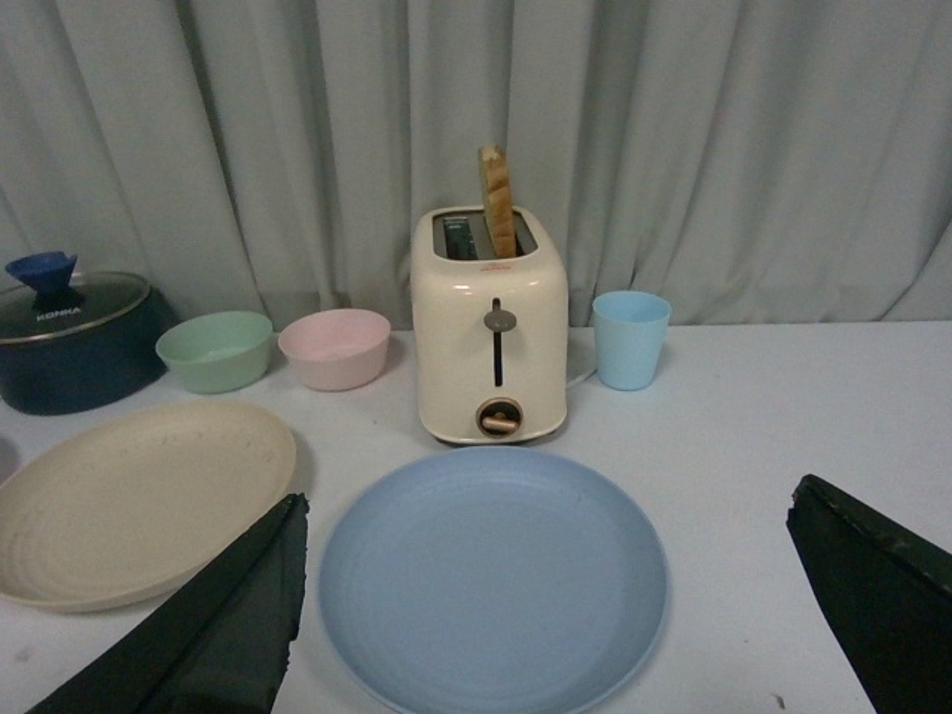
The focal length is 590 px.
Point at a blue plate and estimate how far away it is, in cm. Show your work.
Pixel: (491, 577)
Edges: (319, 580), (667, 580)
Size in the image = 667 - 319 = 348 px
True size ≈ 22.1 cm
Distance from the camera = focal length * true size / size in the image = 590 * 22.1 / 348 = 37.5 cm
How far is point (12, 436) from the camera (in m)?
0.56
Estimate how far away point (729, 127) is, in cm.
58.0
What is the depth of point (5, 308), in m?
0.57
